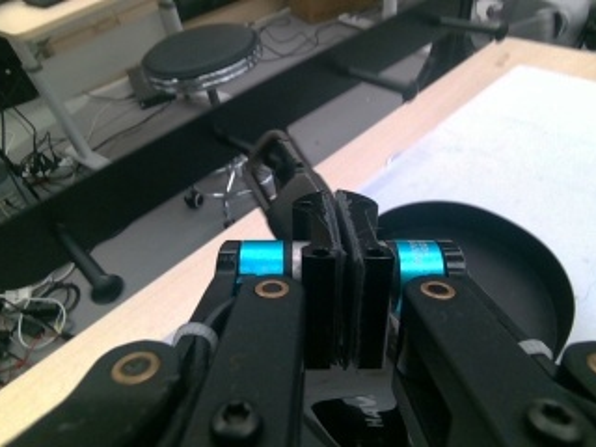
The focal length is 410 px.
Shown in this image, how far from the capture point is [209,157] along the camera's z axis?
0.150 m

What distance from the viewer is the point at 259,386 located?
53mm

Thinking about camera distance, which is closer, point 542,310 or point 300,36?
point 542,310

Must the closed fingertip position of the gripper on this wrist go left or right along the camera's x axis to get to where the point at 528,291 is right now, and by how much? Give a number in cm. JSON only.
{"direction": "right", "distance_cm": 15.4}

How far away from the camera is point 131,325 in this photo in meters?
0.328

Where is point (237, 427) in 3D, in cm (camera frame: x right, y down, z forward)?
(-0.7, 2.4, 4.7)

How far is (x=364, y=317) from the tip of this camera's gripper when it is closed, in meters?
0.031

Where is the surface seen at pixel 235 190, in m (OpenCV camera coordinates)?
(-0.232, -0.121, 1.500)

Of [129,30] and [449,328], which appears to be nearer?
[449,328]

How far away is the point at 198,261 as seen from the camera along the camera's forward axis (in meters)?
0.371

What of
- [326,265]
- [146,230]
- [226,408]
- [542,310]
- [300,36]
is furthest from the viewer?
[300,36]

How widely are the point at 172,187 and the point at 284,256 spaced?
2.84 inches

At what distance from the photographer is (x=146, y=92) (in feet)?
6.200

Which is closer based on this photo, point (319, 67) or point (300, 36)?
point (319, 67)

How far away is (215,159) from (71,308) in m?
1.253

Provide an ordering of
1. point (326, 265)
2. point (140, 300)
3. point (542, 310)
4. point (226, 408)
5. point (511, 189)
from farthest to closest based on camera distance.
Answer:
1. point (511, 189)
2. point (140, 300)
3. point (542, 310)
4. point (326, 265)
5. point (226, 408)

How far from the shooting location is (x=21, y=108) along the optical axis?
199.5 cm

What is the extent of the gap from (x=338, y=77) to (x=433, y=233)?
189 millimetres

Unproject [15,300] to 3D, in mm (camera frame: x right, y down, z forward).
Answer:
(-847, 232, 1199)

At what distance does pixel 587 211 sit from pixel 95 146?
1.759m

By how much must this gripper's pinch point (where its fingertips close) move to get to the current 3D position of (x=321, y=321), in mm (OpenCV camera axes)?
(-4, 13, -27)

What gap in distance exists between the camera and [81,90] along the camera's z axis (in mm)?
1962

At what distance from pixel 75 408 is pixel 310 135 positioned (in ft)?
5.268

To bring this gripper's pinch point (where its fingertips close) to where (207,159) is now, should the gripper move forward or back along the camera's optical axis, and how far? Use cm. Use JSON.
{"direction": "forward", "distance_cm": 3.7}

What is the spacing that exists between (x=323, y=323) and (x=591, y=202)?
0.362 meters

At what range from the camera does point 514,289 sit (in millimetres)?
289

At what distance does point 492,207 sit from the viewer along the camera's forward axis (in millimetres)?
356
